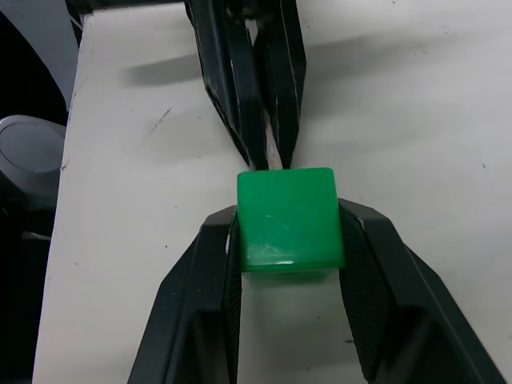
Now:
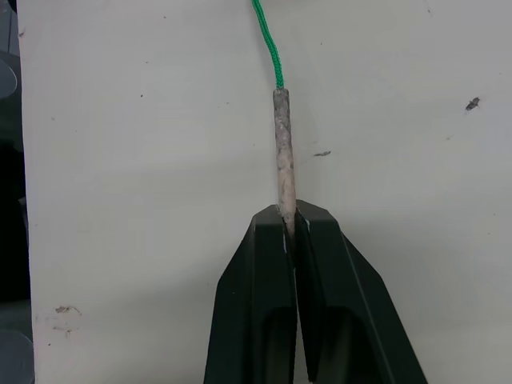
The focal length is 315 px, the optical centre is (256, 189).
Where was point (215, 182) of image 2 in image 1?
hidden
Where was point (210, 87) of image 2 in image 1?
hidden
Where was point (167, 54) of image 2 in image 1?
[198, 192]
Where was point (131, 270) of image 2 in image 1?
out of view
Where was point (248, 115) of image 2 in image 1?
hidden
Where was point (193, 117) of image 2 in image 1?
hidden
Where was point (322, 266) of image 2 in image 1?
on the gripper
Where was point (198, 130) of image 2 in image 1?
hidden
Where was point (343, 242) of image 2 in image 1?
on the gripper
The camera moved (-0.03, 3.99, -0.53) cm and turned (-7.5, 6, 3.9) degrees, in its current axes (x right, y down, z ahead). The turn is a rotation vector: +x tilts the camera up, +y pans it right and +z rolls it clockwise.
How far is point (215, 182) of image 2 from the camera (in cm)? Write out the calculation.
Same point in image 1: hidden, so can't triangulate
Depth by eye ~ 10.5 cm
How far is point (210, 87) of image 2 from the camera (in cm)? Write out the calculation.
Same point in image 1: hidden, so can't triangulate
Depth by eye ~ 11.6 cm
